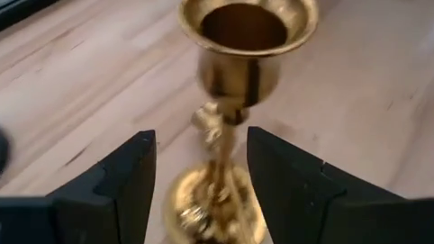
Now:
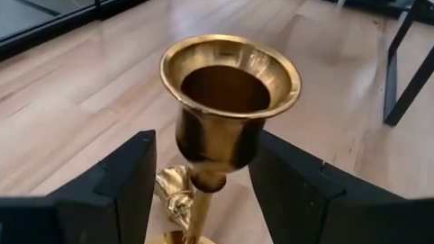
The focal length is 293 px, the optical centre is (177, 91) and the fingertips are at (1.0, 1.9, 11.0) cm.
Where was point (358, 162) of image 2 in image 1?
[418, 111]
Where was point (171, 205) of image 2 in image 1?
[210, 137]
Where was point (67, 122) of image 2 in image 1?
[119, 57]
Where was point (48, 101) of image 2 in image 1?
[102, 37]
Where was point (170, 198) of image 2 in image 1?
[209, 130]
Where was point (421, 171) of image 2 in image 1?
out of view
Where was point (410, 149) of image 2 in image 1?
out of view
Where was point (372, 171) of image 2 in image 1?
[433, 121]
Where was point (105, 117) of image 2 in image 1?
[153, 54]
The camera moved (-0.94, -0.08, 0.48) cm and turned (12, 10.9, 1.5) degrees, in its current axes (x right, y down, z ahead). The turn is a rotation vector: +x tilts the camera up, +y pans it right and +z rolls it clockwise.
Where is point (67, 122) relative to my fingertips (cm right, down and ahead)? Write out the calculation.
Same point in image 1: (119, 57)
Lens distortion: small
With the camera's turn undone = (119, 57) rotated by (-12, -10.9, -1.5) degrees = (58, 121)
Shift in x = 58 − 67 = -9 px, too small to triangulate
Depth by eye ≈ 27.5 cm
Right of the camera = (x − centre x) × depth ÷ focal length = (67 − 177) × 27.5 ÷ 293 = -10.3 cm
Down from the camera = (y − centre y) × depth ÷ focal length = (122 − 91) × 27.5 ÷ 293 = 2.9 cm
Offset = (right, down, depth) − fingertips = (-10.3, 2.9, 27.5) − (1.0, 1.9, 11.0) = (-11.3, 1.0, 16.5) cm
If I closed now, would that point be between the fingertips? no
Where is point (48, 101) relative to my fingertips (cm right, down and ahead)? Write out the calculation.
Same point in image 1: (102, 37)
Lens distortion: small
With the camera's turn undone = (102, 37) rotated by (-12, -10.9, -1.5) degrees = (40, 100)
Shift in x = 40 − 48 = -8 px, too small to triangulate
Depth by eye ≈ 29.7 cm
Right of the camera = (x − centre x) × depth ÷ focal length = (48 − 177) × 29.7 ÷ 293 = -13.1 cm
Down from the camera = (y − centre y) × depth ÷ focal length = (101 − 91) × 29.7 ÷ 293 = 1.0 cm
Offset = (right, down, depth) − fingertips = (-13.1, 1.0, 29.7) − (1.0, 1.9, 11.0) = (-14.1, -0.9, 18.7) cm
If I closed now, would that point be between the fingertips? no
